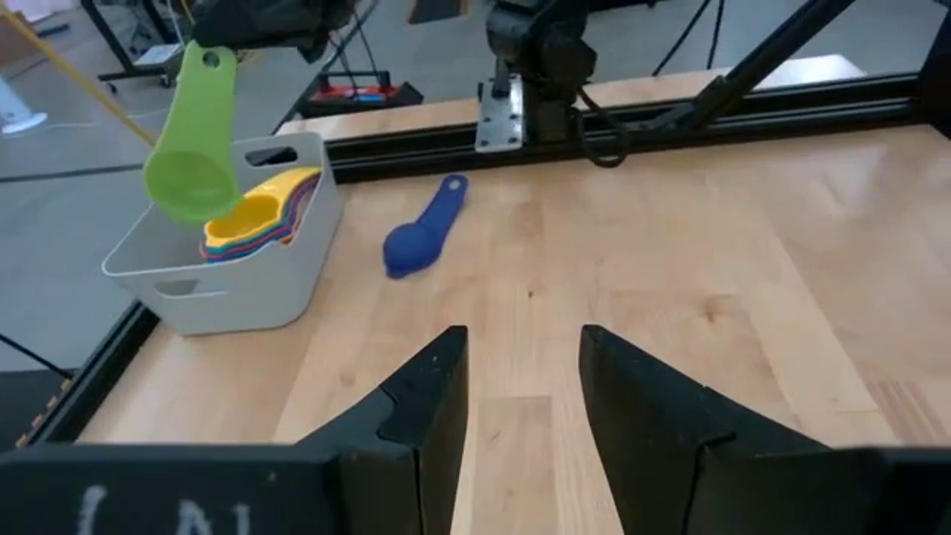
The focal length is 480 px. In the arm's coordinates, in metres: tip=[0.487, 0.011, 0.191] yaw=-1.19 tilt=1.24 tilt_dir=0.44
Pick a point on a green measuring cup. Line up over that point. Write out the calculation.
Green measuring cup: at (195, 149)
Where the gripper would land: below the image
Error right in the image: about -0.211 m
Error up in the image: about 0.230 m
Image right, in the arm's axes = (cos(yaw), sin(yaw)) = (cos(-1.19), sin(-1.19)) = (0.372, -0.928)
Image up, in the arm's axes = (-sin(yaw), cos(yaw)) = (0.928, 0.372)
Move = error right * image right + error up * image up = -0.211 * (0.372, -0.928) + 0.230 * (0.928, 0.372) = (0.135, 0.281) m
Goal = tip + move = (0.487, 0.011) + (0.135, 0.281) = (0.622, 0.292) m
Length of the move = sqrt(0.135^2 + 0.281^2) = 0.312 m
Lined up already (within 0.02 m)? 0.312 >= 0.02, so no
